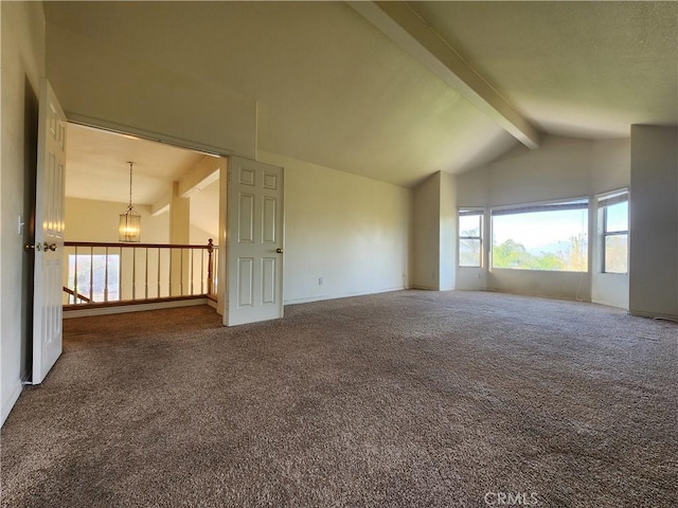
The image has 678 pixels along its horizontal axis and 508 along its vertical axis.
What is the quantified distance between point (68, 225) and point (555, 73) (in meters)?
10.5

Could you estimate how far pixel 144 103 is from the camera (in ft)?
9.77

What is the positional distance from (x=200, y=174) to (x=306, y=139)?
6.39ft

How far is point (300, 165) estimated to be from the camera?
5.20m

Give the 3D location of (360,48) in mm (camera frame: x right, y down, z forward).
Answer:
(242, -2295, 3312)

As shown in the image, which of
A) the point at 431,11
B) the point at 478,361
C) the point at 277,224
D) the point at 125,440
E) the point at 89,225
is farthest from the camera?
the point at 89,225

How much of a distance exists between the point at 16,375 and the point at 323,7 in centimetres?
366

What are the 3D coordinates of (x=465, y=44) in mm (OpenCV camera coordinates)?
(1401, -2316, 3291)

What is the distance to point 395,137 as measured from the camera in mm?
5152

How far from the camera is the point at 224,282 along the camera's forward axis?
12.3 feet

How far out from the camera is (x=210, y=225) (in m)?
9.38

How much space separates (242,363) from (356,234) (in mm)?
4140

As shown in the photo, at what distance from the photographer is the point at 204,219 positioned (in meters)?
9.00

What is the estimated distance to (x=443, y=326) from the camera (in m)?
3.52

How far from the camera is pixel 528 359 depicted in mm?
2459

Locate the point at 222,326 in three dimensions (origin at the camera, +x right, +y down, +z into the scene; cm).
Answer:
(-136, 85, 349)

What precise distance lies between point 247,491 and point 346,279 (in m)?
4.92

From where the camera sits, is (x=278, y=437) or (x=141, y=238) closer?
(x=278, y=437)

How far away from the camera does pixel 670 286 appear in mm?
4008

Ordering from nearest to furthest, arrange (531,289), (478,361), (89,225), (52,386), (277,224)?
(52,386) → (478,361) → (277,224) → (531,289) → (89,225)

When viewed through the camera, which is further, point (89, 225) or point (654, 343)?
point (89, 225)

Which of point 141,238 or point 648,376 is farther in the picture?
point 141,238

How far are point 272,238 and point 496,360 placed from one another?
280cm
